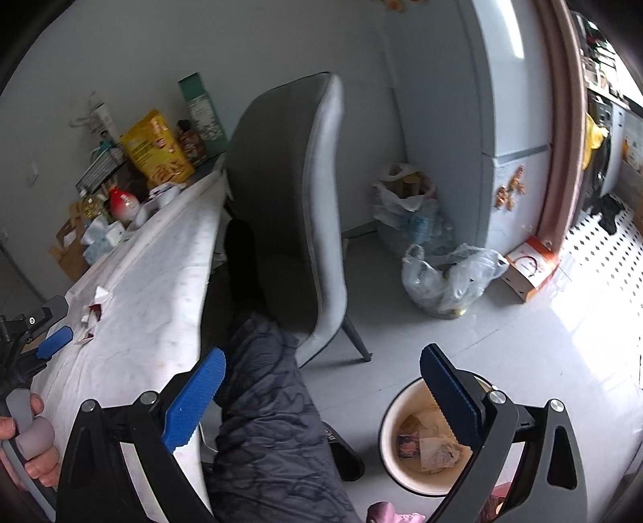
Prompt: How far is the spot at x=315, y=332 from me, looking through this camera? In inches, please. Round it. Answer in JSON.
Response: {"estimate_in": 20}

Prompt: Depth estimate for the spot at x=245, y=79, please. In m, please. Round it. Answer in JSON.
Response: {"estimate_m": 0.68}

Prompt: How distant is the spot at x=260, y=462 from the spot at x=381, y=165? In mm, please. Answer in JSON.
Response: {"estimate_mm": 1170}

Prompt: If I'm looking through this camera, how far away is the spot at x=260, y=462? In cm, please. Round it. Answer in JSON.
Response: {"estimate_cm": 23}

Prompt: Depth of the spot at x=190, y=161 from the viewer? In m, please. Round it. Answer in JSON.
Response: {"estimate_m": 0.72}

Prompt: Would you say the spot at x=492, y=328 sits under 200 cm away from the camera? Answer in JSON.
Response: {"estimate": true}

